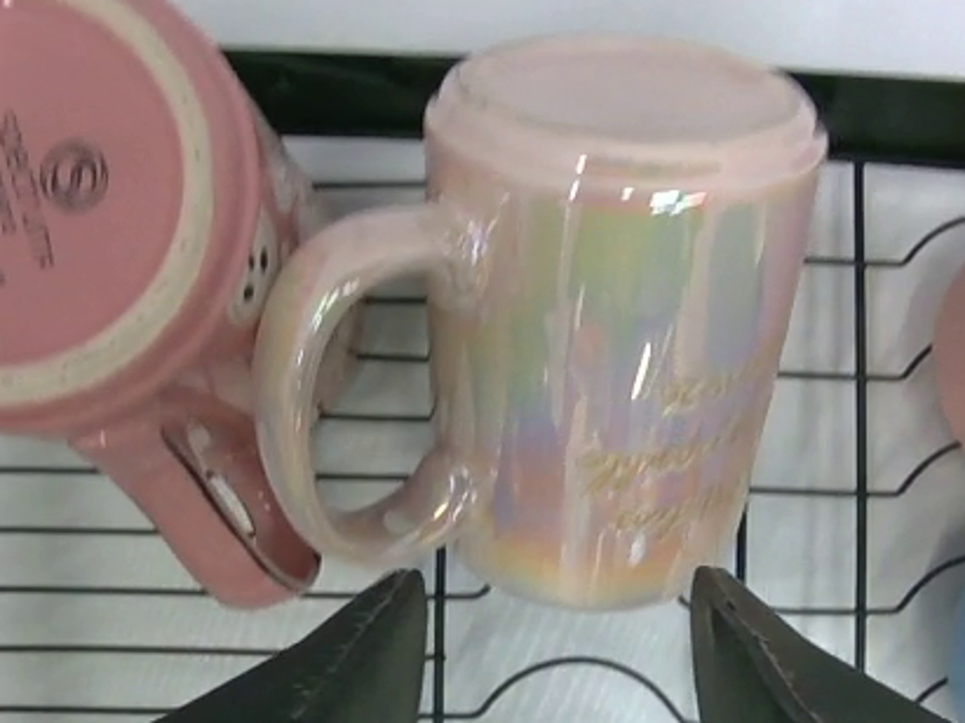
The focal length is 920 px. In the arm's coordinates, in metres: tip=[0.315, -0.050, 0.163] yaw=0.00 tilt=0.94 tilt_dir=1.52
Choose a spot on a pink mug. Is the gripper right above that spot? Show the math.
Pink mug: at (50, 210)
Going straight down, the gripper lands at: (540, 576)
Error right in the image ≈ -0.087 m
Error up in the image ≈ 0.066 m
Image right, in the arm's axes = (cos(yaw), sin(yaw)) = (cos(0.00), sin(0.00)) = (1.000, 0.000)
Image up, in the arm's axes = (-sin(yaw), cos(yaw)) = (0.000, 1.000)
Move = error right × image right + error up × image up = -0.087 × (1.000, 0.000) + 0.066 × (0.000, 1.000) = (-0.087, 0.066) m
Goal = tip + move = (0.315, -0.050) + (-0.087, 0.066) = (0.228, 0.016) m
Distance to move = √((-0.087)² + 0.066²) = 0.109 m
Lined up (within 0.02 m)? 0.109 ≥ 0.02, so no
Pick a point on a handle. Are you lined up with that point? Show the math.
Handle: at (238, 519)
Going straight down, the gripper lands at: (540, 576)
Error right in the image ≈ -0.060 m
Error up in the image ≈ 0.013 m
Image right, in the arm's axes = (cos(yaw), sin(yaw)) = (cos(0.00), sin(0.00)) = (1.000, 0.000)
Image up, in the arm's axes = (-sin(yaw), cos(yaw)) = (0.000, 1.000)
Move = error right × image right + error up × image up = -0.060 × (1.000, 0.000) + 0.013 × (0.000, 1.000) = (-0.060, 0.013) m
Goal = tip + move = (0.315, -0.050) + (-0.060, 0.013) = (0.255, -0.037) m
Distance to move = √((-0.060)² + 0.013²) = 0.061 m
Lined up (within 0.02 m)? 0.061 ≥ 0.02, so no
